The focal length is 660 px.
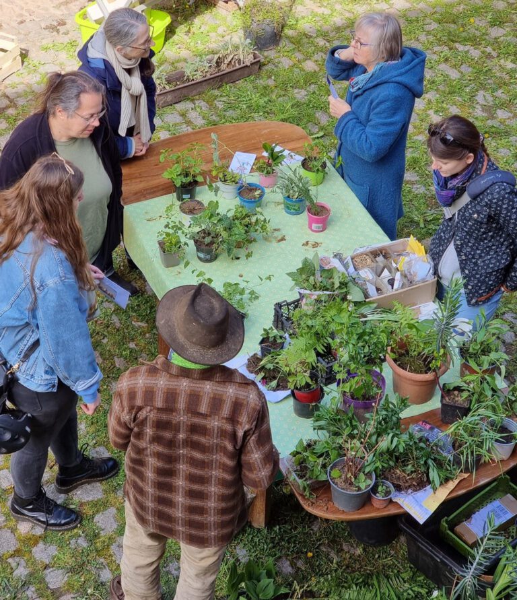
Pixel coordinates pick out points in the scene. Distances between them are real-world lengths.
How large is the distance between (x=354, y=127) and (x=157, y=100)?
3.30 metres

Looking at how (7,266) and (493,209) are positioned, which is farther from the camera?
(493,209)

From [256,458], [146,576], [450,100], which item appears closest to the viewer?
[256,458]

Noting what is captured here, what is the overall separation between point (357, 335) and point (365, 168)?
170 cm

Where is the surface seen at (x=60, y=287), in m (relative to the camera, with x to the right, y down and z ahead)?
(-0.84, -0.05, 2.79)

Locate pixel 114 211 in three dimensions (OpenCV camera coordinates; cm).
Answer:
(-93, -58, 427)

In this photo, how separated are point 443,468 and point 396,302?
841 millimetres

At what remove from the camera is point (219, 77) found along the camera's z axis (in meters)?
7.15

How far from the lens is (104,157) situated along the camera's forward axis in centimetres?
402

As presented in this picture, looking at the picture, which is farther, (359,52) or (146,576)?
(359,52)

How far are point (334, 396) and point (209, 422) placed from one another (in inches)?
33.1

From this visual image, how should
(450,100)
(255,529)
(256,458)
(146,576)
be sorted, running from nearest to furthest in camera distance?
(256,458), (146,576), (255,529), (450,100)

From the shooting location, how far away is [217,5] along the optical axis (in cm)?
830

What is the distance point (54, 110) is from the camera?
3580mm

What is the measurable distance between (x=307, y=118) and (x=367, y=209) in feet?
8.37

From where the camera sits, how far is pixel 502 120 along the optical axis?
6.79 metres

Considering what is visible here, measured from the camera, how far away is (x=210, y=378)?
2.46 metres

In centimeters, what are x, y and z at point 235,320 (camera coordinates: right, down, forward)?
(-9, 8, 262)

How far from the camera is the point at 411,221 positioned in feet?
18.8

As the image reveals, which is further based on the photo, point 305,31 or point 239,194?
point 305,31

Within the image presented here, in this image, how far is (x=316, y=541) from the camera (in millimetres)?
3670

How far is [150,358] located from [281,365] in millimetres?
1685

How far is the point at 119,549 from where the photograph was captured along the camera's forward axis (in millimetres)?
3656
